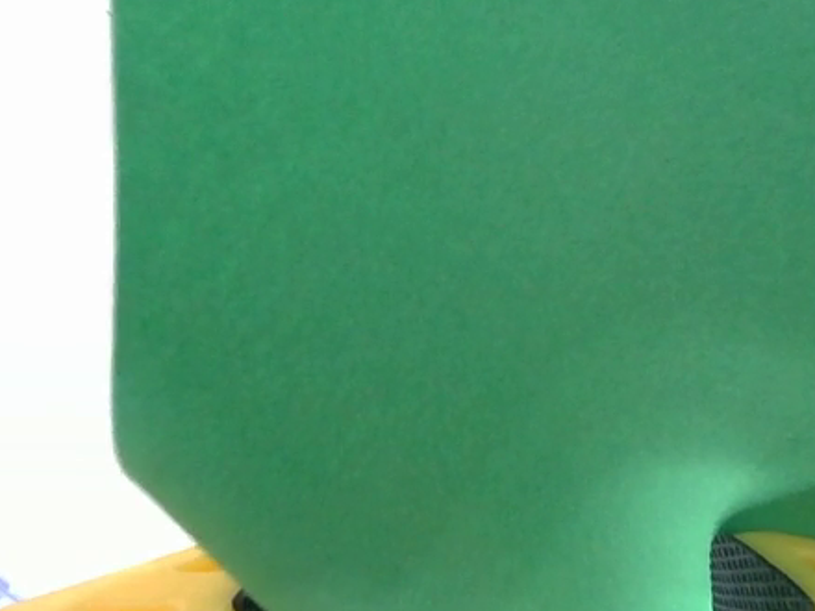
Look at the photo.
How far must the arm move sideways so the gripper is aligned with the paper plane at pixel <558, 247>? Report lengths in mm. It's 3 millimetres to the right.
